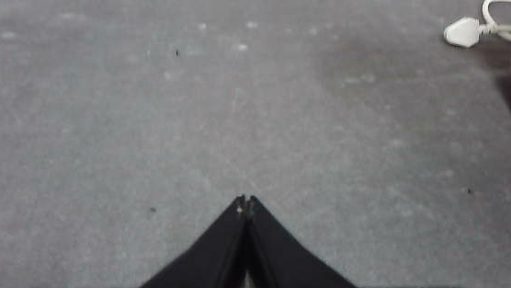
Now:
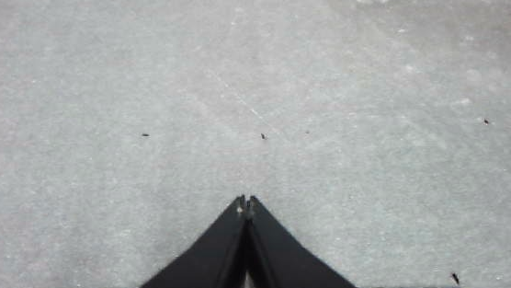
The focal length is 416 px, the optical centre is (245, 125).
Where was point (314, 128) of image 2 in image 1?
[310, 200]
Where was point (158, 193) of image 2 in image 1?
hidden
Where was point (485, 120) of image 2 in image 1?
[469, 191]
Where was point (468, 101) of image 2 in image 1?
[452, 172]
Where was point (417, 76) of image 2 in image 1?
[404, 150]
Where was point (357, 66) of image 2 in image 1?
[347, 141]
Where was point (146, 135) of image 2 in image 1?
[154, 210]
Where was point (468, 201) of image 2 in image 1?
[455, 268]
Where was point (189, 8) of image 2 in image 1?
[194, 90]
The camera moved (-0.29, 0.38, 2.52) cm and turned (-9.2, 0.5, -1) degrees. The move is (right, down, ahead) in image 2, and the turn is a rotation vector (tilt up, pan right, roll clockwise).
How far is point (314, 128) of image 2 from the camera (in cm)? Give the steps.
Match in image 1: (310, 200)
Lens distortion: small
With the camera's turn undone = (310, 200) rotated by (9.2, -0.5, 1) degrees = (305, 133)
Shift in x = 305 - 314 = -9 px, too small to triangulate
Depth by eye ≈ 26.2 cm
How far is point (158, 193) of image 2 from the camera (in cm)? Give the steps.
Match in image 1: hidden, so can't triangulate
Depth by eye ≈ 22.3 cm
